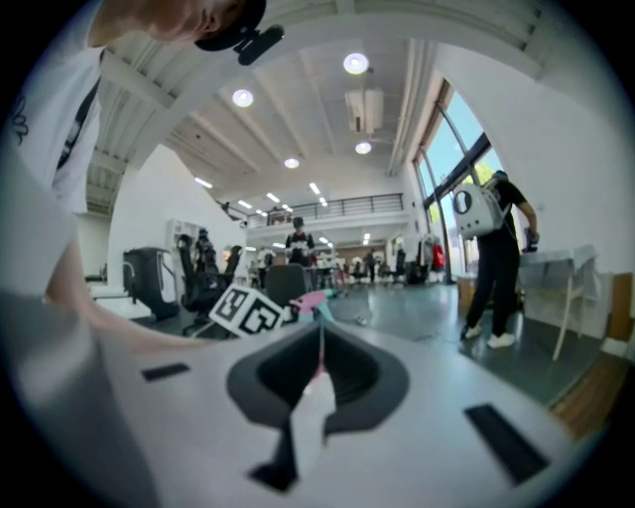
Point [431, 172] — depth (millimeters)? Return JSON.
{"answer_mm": 3703}
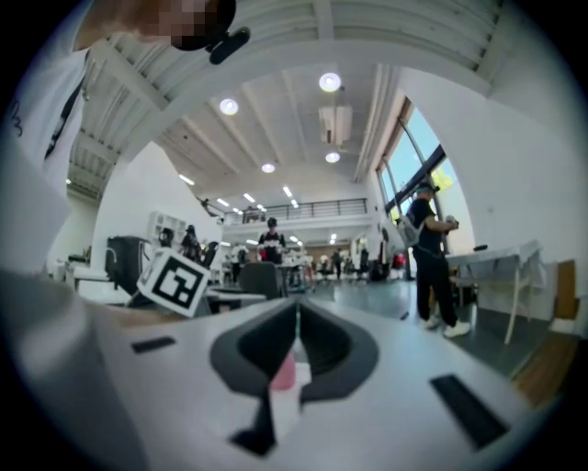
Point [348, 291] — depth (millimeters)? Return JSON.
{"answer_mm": 3336}
